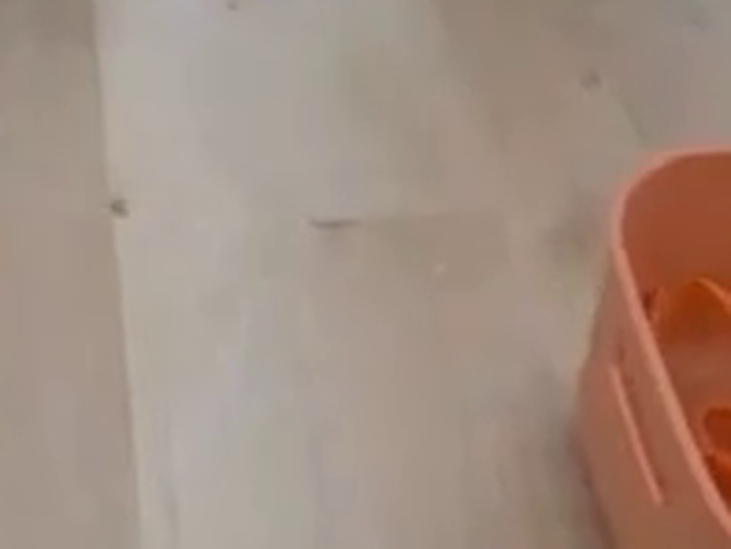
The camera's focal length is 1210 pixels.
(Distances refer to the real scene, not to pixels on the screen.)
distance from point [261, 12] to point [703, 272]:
15.1 cm
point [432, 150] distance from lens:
31.3 cm
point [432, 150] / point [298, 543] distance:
12.0 cm
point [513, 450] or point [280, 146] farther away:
Point [280, 146]
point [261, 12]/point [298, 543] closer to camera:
Point [298, 543]
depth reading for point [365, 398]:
25.9 cm
